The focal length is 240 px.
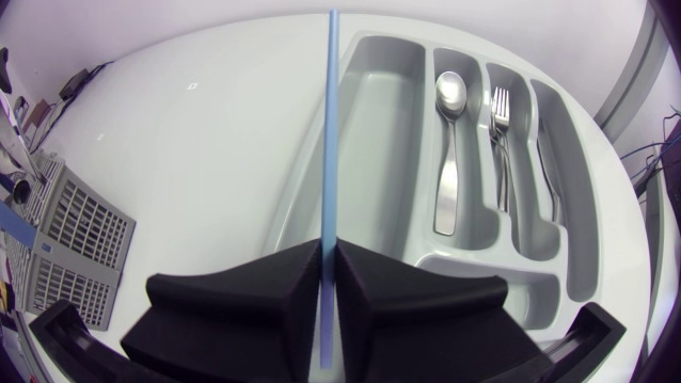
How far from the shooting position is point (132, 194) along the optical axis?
0.708 ft

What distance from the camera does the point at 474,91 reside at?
222 millimetres

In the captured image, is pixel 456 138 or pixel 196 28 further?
pixel 196 28

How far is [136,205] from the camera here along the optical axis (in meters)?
0.209

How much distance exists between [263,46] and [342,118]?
0.842ft

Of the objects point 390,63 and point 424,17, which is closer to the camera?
point 390,63

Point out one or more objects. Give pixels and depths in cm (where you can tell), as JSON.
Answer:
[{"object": "blue stick", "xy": [331, 127]}, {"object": "tray", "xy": [389, 160], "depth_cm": 21.9}]

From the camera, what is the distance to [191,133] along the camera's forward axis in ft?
0.838

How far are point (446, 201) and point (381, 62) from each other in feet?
0.608

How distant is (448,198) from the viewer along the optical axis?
0.197 meters

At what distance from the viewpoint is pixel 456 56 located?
227 mm

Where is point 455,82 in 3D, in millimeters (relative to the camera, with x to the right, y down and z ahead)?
(136, -126, 242)

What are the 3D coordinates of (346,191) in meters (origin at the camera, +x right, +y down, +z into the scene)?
(0.005, 0.000, 0.206)

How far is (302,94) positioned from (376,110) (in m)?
0.092

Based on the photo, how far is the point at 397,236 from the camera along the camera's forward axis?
0.551ft

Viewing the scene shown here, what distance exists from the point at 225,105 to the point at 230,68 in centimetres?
9.8

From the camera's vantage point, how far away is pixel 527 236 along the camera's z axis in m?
0.167

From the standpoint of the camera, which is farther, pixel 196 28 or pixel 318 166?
pixel 196 28
